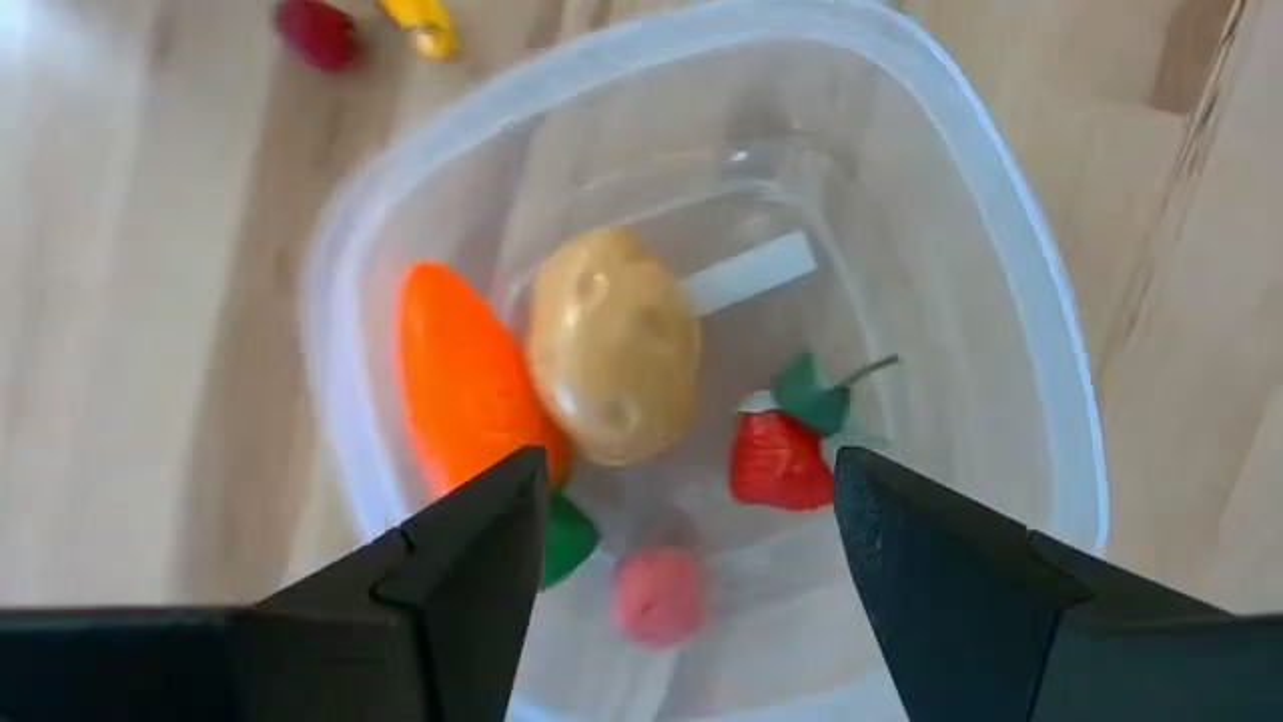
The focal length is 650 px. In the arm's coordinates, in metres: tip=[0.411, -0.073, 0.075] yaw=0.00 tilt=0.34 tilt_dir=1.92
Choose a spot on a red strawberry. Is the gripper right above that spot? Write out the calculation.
Red strawberry: at (782, 474)
Going straight down, the gripper lands at: (716, 423)
Offset right in the picture: about 0.017 m
Offset up in the picture: about -0.009 m
Picture right, in the arm's axes = (cos(yaw), sin(yaw)) = (cos(0.00), sin(0.00)) = (1.000, 0.000)
Picture up, in the arm's axes = (-sin(yaw), cos(yaw)) = (0.000, 1.000)
Move = offset right * picture right + offset up * picture up = 0.017 * (1.000, 0.000) + (-0.009) * (0.000, 1.000) = (0.017, -0.009) m
Goal = tip + move = (0.411, -0.073) + (0.017, -0.009) = (0.428, -0.082) m
Distance to move = sqrt(0.017^2 + (-0.009)^2) = 0.019 m
Lined up (within 0.02 m)? 0.019 < 0.02, so yes
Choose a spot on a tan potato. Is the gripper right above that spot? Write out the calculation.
Tan potato: at (612, 349)
Going straight down, the gripper lands at: (716, 423)
Offset right in the picture: about -0.023 m
Offset up in the picture: about 0.022 m
Picture right, in the arm's axes = (cos(yaw), sin(yaw)) = (cos(0.00), sin(0.00)) = (1.000, 0.000)
Picture up, in the arm's axes = (-sin(yaw), cos(yaw)) = (0.000, 1.000)
Move = offset right * picture right + offset up * picture up = -0.023 * (1.000, 0.000) + 0.022 * (0.000, 1.000) = (-0.023, 0.022) m
Goal = tip + move = (0.411, -0.073) + (-0.023, 0.022) = (0.388, -0.051) m
Distance to move = sqrt((-0.023)^2 + 0.022^2) = 0.032 m
Lined up (within 0.02 m)? 0.032 >= 0.02, so no
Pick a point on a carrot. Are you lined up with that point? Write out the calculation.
Carrot: at (474, 412)
Going straight down, the gripper lands at: (716, 423)
Offset right in the picture: about -0.060 m
Offset up in the picture: about 0.007 m
Picture right, in the arm's axes = (cos(yaw), sin(yaw)) = (cos(0.00), sin(0.00)) = (1.000, 0.000)
Picture up, in the arm's axes = (-sin(yaw), cos(yaw)) = (0.000, 1.000)
Move = offset right * picture right + offset up * picture up = -0.060 * (1.000, 0.000) + 0.007 * (0.000, 1.000) = (-0.060, 0.007) m
Goal = tip + move = (0.411, -0.073) + (-0.060, 0.007) = (0.351, -0.066) m
Distance to move = sqrt((-0.060)^2 + 0.007^2) = 0.060 m
Lined up (within 0.02 m)? 0.060 >= 0.02, so no
